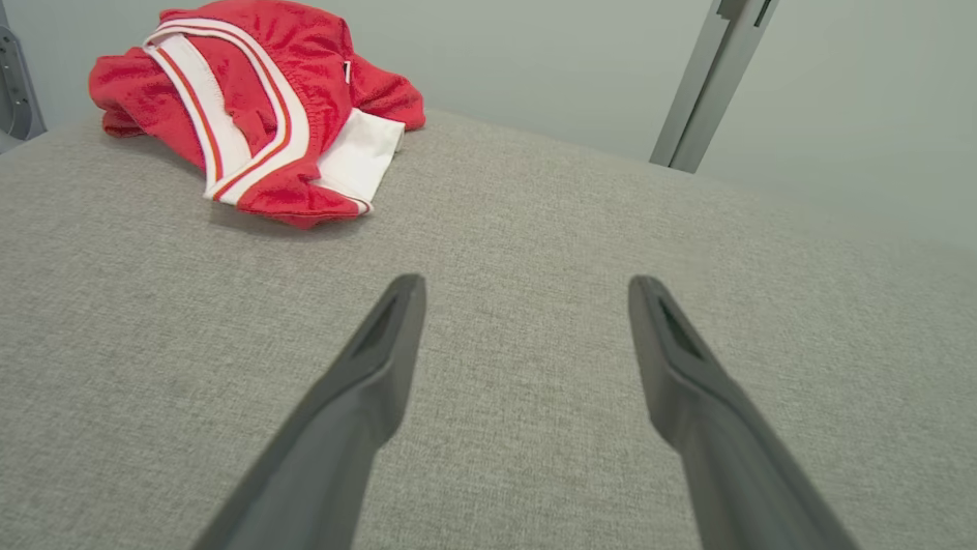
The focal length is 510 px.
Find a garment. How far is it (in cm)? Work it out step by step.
Position in the image: (246, 82)
Opposite edges: (152, 34), (382, 173)
Size in the image = √((382 − 152)² + (173 − 34)²) = 269 px
Physical size ≈ 16.5 cm
Depth = focal length × physical size ÷ size in the image = 510 × 16.5 ÷ 269 = 31.3 cm
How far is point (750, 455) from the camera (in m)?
0.066
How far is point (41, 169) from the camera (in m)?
0.278
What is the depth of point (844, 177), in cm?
75.5
